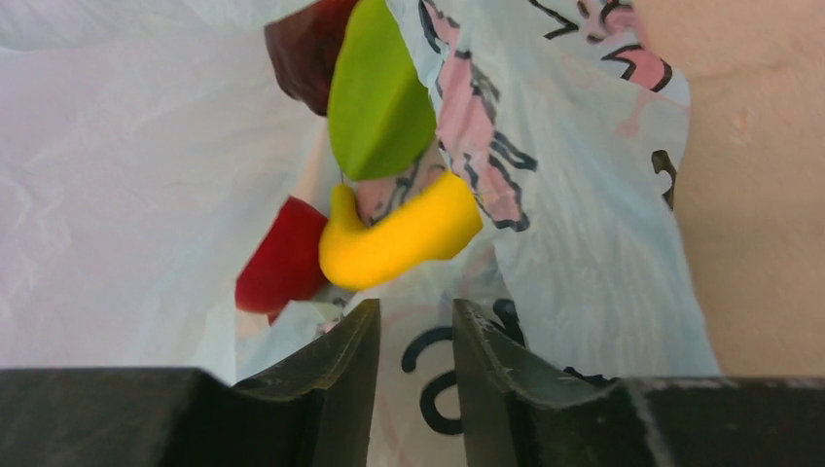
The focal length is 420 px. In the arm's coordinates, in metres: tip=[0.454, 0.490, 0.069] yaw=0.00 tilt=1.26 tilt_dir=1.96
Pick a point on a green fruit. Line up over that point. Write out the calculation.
Green fruit: at (379, 97)
Spot straight below the gripper: (446, 316)
Gap right in the picture ≈ -0.021 m
Gap up in the picture ≈ 0.097 m
Picture right, in the arm's axes = (cos(yaw), sin(yaw)) = (cos(0.00), sin(0.00)) = (1.000, 0.000)
Picture up, in the arm's axes = (-sin(yaw), cos(yaw)) = (0.000, 1.000)
Move = gap right × picture right + gap up × picture up = -0.021 × (1.000, 0.000) + 0.097 × (0.000, 1.000) = (-0.021, 0.097) m
Goal = tip + move = (0.454, 0.490) + (-0.021, 0.097) = (0.433, 0.587) m
Length of the move = √((-0.021)² + 0.097²) = 0.099 m
Already lined up (within 0.02 m)? 0.099 ≥ 0.02, so no
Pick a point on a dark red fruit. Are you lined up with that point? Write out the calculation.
Dark red fruit: at (303, 44)
Spot straight below the gripper: (446, 316)
Gap right in the picture ≈ -0.065 m
Gap up in the picture ≈ 0.142 m
Picture right, in the arm's axes = (cos(yaw), sin(yaw)) = (cos(0.00), sin(0.00)) = (1.000, 0.000)
Picture up, in the arm's axes = (-sin(yaw), cos(yaw)) = (0.000, 1.000)
Move = gap right × picture right + gap up × picture up = -0.065 × (1.000, 0.000) + 0.142 × (0.000, 1.000) = (-0.065, 0.142) m
Goal = tip + move = (0.454, 0.490) + (-0.065, 0.142) = (0.389, 0.632) m
Length of the move = √((-0.065)² + 0.142²) = 0.156 m
Lined up (within 0.02 m)? 0.156 ≥ 0.02, so no
